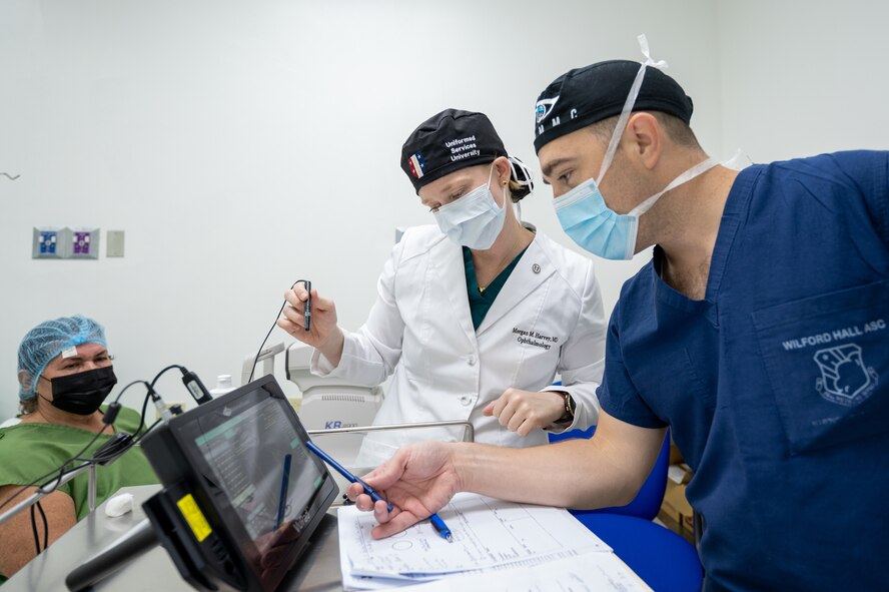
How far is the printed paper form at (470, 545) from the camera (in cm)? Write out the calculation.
Endpoints: (342, 563), (598, 538)
True span ≈ 36.4 cm
Apparent span = √((598 − 342)² + (563 − 538)²) = 257 px
Focal length ≈ 480 px
Depth = focal length × true span / apparent span = 480 × 36.4 / 257 = 68.0 cm
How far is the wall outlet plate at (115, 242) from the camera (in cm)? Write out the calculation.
Endpoints: (115, 229), (115, 258)
True span ≈ 13.0 cm
Apparent span = 258 − 229 = 29 px
Depth = focal length × true span / apparent span = 480 × 13.0 / 29 = 215.2 cm
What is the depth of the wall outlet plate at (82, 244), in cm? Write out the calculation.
Endpoints: (84, 229), (84, 259)
True span ≈ 13.8 cm
Apparent span = 259 − 229 = 30 px
Depth = focal length × true span / apparent span = 480 × 13.8 / 30 = 220.8 cm
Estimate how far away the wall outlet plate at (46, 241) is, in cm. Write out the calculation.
Endpoints: (32, 243), (65, 243)
True span ≈ 14.7 cm
Apparent span = 65 − 32 = 33 px
Depth = focal length × true span / apparent span = 480 × 14.7 / 33 = 213.8 cm
